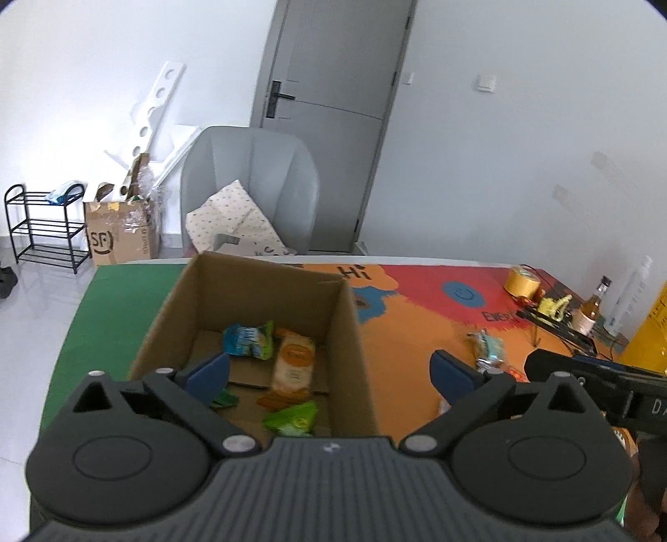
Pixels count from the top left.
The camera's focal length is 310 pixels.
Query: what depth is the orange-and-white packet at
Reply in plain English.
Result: It's about 11.1 in away.
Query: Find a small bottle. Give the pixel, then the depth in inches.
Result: <590, 311>, 19.5 in
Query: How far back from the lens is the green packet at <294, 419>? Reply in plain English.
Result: About 9.1 in.
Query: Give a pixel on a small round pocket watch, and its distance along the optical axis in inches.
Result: I can't find the small round pocket watch in this picture.
